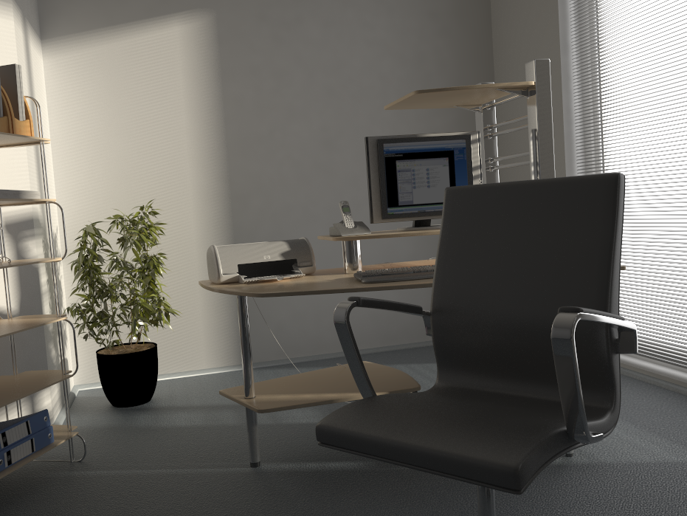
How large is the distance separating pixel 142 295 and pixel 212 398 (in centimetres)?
73

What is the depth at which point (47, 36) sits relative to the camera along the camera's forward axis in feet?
12.8

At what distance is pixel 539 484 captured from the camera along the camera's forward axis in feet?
7.56

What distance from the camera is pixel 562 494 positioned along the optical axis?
2213mm

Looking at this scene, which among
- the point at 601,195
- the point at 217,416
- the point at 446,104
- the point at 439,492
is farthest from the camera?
the point at 217,416

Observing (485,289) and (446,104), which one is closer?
(485,289)

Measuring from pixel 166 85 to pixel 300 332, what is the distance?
182cm

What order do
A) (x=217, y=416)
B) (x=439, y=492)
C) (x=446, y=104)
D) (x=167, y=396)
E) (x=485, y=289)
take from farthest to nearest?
1. (x=167, y=396)
2. (x=217, y=416)
3. (x=446, y=104)
4. (x=439, y=492)
5. (x=485, y=289)

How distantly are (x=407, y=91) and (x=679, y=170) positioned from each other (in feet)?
6.31

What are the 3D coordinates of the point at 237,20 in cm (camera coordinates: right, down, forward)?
(-68, -153, 420)

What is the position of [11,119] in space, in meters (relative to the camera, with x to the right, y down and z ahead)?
(-1.31, -0.54, 2.55)

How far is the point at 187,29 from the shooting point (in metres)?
4.12

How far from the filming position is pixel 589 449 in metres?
2.59

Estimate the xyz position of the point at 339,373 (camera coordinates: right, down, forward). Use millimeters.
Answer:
(-17, 512, 2896)

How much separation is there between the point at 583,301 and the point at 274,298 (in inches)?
118

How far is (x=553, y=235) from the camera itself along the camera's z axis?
1.64 m

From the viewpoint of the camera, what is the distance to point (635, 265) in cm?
374

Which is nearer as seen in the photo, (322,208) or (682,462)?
(682,462)

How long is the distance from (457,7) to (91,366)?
3.45m

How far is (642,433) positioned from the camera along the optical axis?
2719mm

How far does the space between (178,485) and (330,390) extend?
2.23 ft

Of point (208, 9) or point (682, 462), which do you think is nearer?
point (682, 462)

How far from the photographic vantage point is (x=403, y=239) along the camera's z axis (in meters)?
4.58
